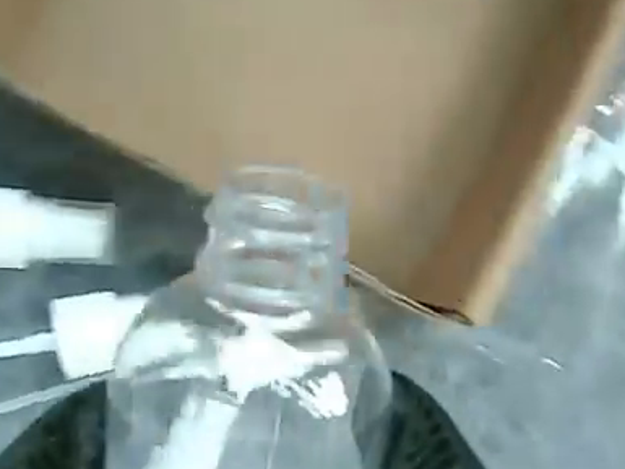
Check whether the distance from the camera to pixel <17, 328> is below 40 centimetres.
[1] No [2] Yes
2
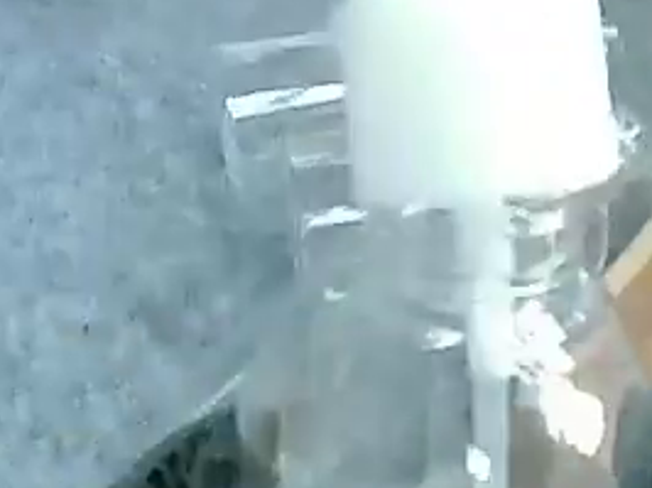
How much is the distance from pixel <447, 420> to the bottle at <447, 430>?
0.1 centimetres.
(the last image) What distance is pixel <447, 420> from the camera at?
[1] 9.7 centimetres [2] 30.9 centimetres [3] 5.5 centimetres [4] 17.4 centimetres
1
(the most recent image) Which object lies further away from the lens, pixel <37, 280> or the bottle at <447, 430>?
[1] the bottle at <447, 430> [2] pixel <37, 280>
2
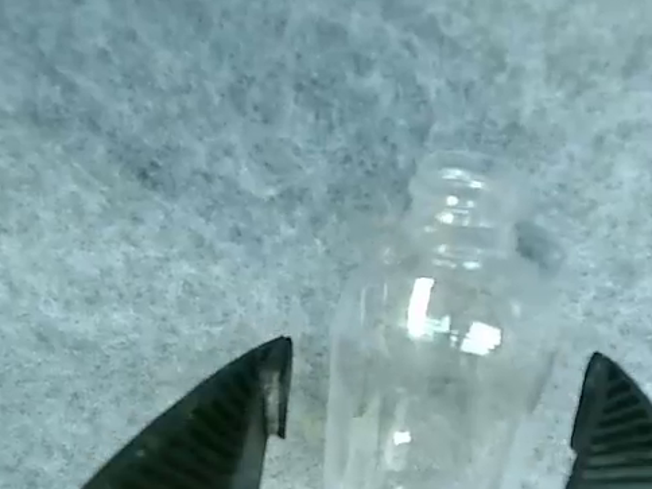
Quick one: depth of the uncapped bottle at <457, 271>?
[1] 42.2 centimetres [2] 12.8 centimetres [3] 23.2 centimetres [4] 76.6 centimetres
2
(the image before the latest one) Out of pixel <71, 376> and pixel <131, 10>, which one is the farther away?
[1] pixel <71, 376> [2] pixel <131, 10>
2
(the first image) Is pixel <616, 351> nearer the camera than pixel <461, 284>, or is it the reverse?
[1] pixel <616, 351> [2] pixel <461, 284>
2
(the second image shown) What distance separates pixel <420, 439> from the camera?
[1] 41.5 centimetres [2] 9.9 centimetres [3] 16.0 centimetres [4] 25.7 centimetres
2
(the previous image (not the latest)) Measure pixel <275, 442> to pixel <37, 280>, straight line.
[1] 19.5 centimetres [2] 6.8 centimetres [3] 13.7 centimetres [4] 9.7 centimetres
1
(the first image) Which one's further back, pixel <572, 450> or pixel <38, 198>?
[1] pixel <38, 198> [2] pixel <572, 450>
2
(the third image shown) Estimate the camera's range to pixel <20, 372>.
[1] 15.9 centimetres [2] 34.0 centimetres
1
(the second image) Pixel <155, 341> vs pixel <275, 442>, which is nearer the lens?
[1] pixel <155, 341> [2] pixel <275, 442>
2
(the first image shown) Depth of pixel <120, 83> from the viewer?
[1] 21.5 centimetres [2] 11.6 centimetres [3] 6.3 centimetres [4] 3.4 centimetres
1
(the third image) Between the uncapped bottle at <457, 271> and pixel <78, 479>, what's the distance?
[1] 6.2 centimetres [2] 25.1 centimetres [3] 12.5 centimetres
3
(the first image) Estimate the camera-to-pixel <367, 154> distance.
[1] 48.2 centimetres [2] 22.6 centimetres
2
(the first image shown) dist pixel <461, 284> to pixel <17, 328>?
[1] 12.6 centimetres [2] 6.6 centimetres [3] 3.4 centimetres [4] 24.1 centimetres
1
